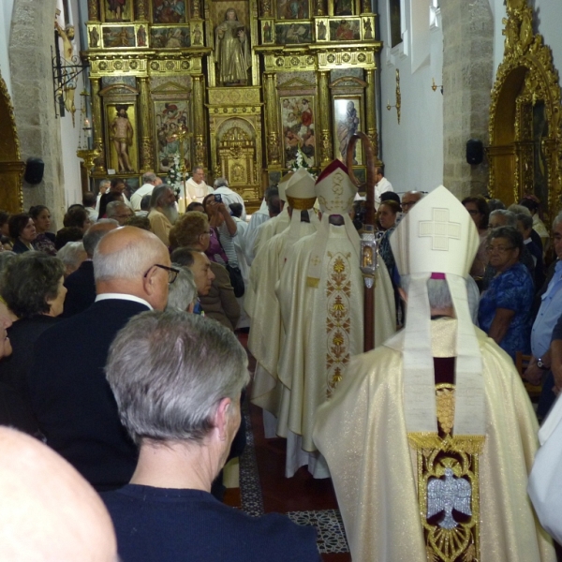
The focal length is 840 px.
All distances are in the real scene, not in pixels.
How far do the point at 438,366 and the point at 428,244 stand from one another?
1.44 ft

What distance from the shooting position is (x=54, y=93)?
11664mm

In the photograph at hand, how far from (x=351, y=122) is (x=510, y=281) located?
1511 cm

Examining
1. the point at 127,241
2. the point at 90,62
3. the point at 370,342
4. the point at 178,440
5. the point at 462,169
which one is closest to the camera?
the point at 178,440

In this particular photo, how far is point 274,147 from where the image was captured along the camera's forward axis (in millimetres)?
19656

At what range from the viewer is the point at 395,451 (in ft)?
9.68

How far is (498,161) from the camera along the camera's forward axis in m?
10.3

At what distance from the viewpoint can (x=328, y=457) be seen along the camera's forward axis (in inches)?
122

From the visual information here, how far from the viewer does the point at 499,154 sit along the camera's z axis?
33.8 feet

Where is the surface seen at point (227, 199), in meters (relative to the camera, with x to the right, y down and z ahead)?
(-0.82, -1.25, 12.80)

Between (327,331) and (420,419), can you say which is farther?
(327,331)

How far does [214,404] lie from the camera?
1.65 metres

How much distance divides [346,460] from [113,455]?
0.94m

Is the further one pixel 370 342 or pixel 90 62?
pixel 90 62

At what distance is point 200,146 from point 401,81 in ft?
16.0

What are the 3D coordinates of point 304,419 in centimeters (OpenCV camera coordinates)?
(15, 86, 525)

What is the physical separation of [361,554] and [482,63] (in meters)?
8.72

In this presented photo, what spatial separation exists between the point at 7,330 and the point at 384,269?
2652 millimetres

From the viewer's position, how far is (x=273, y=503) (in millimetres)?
4969

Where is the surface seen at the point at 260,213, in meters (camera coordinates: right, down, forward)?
(-0.25, -0.84, 10.41)

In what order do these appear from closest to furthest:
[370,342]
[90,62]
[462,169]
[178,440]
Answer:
[178,440] → [370,342] → [462,169] → [90,62]

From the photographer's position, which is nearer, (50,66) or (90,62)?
(50,66)

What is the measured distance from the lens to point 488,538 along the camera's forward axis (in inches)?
117
